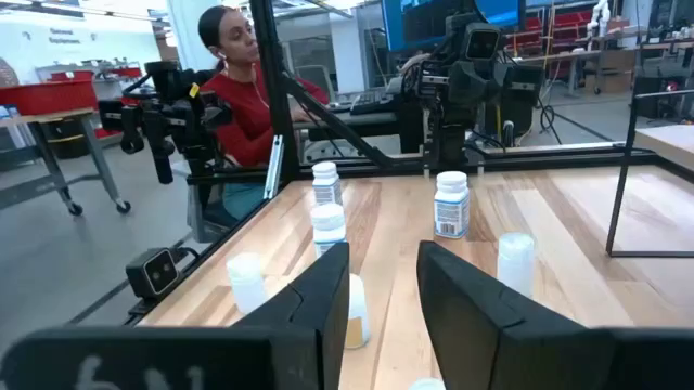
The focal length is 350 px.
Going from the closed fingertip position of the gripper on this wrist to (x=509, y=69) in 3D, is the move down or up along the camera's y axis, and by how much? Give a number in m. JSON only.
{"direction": "up", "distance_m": 0.218}

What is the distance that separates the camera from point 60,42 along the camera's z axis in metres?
3.627

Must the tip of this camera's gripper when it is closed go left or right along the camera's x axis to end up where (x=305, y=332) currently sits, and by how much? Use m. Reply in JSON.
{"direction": "left", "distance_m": 0.017}

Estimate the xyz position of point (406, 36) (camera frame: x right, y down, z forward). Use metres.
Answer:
(0.211, -0.612, 1.322)

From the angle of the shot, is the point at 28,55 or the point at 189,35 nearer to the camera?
the point at 189,35

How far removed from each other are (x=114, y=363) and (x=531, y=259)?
0.369 meters

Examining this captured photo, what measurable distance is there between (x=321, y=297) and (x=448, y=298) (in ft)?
0.098

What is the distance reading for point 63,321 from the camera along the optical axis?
1.896 meters

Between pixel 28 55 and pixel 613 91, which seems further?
pixel 613 91

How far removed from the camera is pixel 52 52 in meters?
3.593

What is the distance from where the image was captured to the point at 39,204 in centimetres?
397.5

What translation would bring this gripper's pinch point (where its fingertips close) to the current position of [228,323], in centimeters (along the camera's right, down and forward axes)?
(-13.9, 11.3, 26.3)

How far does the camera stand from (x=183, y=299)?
423 millimetres

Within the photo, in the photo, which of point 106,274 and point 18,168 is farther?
point 18,168

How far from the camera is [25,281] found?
93.69 inches

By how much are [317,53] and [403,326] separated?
4.393m

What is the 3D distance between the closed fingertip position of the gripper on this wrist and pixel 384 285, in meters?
0.310

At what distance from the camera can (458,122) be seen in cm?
69.3

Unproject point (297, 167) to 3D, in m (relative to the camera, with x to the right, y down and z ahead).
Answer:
(-0.122, -0.074, 0.831)

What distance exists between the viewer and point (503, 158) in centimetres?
75.9

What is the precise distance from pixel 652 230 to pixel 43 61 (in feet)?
16.048

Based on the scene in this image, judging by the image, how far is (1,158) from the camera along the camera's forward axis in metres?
3.551

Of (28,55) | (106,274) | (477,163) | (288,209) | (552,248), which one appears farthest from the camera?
(28,55)

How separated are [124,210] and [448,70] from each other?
375.2 cm

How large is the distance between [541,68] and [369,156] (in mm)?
369

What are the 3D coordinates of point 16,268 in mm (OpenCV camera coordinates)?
(-2447, 507, 2572)

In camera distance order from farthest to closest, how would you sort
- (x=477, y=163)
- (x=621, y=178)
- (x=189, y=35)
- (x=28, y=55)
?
(x=28, y=55)
(x=189, y=35)
(x=477, y=163)
(x=621, y=178)
